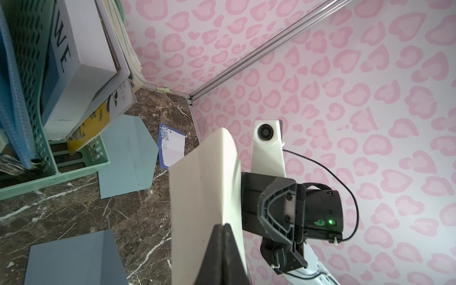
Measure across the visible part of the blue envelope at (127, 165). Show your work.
Actual size ≈ 21.9 cm
Edges: (125, 193), (132, 116)
Size in the image = √((132 − 125)² + (193 − 116)²) = 77 px
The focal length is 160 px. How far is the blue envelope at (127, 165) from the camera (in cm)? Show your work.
Depth = focal length × actual size ÷ size in the image = 160 × 21.9 ÷ 77 = 45.5 cm
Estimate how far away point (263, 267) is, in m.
0.734
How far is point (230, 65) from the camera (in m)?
0.703
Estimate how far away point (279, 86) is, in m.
0.643
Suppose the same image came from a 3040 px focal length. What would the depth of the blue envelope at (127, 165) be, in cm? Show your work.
Depth = focal length × actual size ÷ size in the image = 3040 × 21.9 ÷ 77 = 864.6 cm
